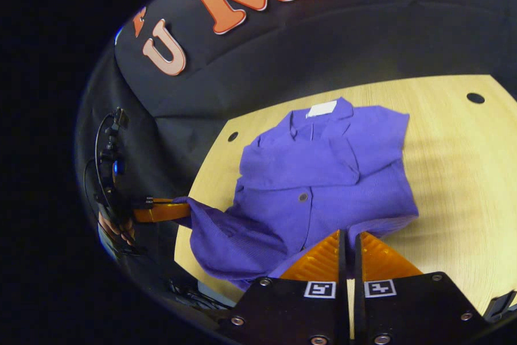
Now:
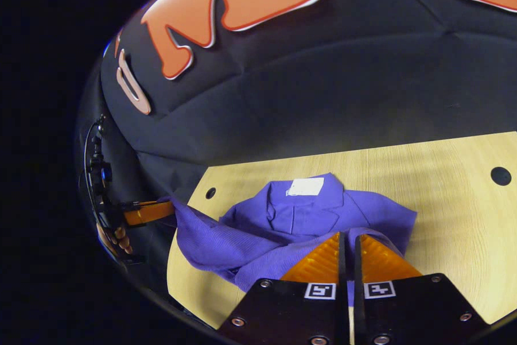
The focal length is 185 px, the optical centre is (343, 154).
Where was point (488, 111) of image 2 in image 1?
[457, 54]
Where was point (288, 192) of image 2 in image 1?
[307, 115]
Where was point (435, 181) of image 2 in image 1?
[425, 105]
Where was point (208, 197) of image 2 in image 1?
[230, 140]
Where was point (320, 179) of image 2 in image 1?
[333, 102]
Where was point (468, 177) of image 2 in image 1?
[452, 103]
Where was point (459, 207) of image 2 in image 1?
[442, 115]
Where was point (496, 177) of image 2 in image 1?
[471, 98]
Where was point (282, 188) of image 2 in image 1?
[302, 114]
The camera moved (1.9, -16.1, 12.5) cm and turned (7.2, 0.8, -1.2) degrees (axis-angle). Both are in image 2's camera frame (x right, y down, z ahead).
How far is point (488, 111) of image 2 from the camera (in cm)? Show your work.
Match in image 1: (457, 54)
Lens distortion: too large to triangulate
Depth ≈ 28.3 cm
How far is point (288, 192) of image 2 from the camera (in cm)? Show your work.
Match in image 1: (307, 115)
Lens distortion: too large to triangulate
Depth ≈ 40.5 cm
